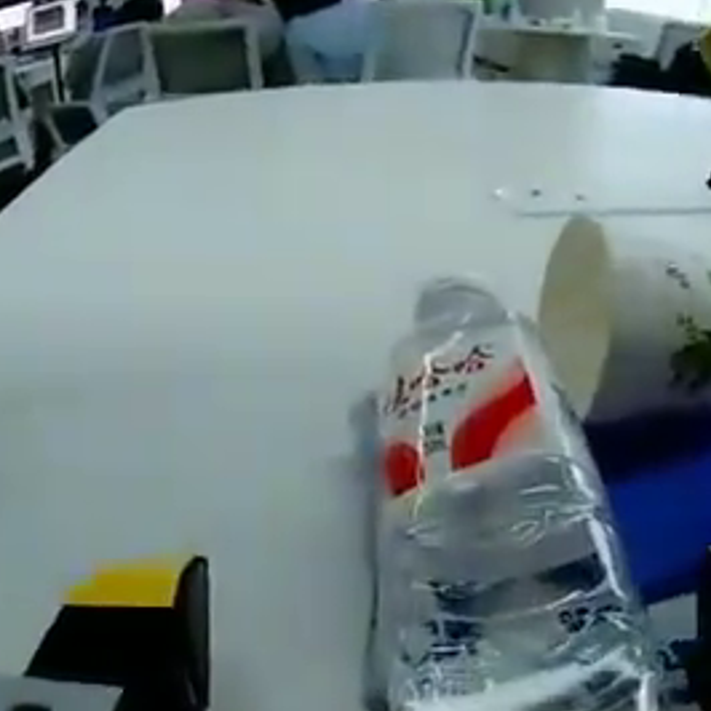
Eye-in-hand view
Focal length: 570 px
1. Which way would a fan aimed from the paper cup at the bottle at x=514, y=616 push the air, right or left as seen by the camera?
Left.
2. If the bottle at x=514, y=616 is towed to the left on screen, is it being pulled toward the paper cup?
No.
3. If the camera may only move in a straight line, which of the paper cup or the bottle at x=514, y=616 is the longer trip to bump?
The paper cup.
